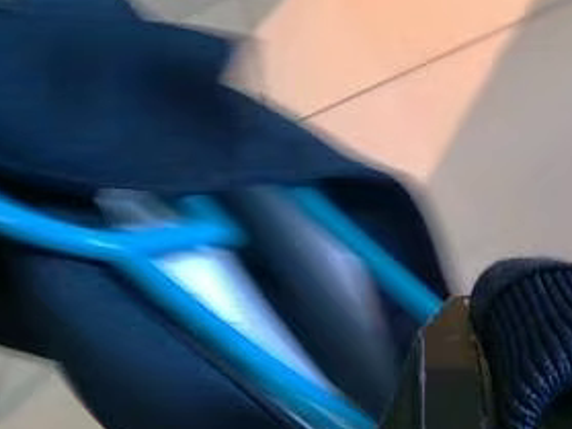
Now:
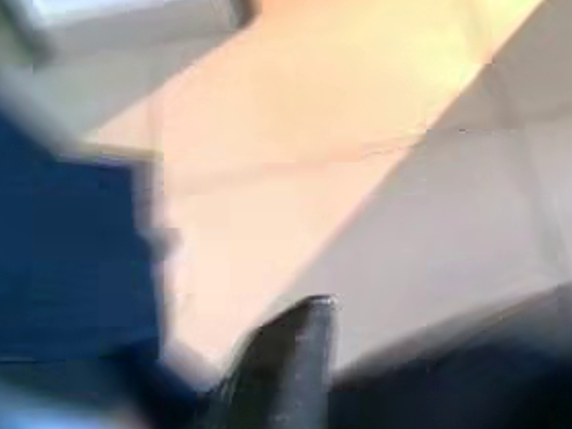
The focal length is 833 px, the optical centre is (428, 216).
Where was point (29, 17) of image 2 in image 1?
out of view
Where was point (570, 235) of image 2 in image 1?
out of view
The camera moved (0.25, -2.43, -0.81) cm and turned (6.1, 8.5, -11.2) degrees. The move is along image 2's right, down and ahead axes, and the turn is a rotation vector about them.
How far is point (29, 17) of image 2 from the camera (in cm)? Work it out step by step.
In image 1: out of view, so can't triangulate
Depth ~ 124.4 cm
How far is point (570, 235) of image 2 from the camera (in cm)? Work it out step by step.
In image 1: out of view, so can't triangulate
Depth ~ 103.4 cm
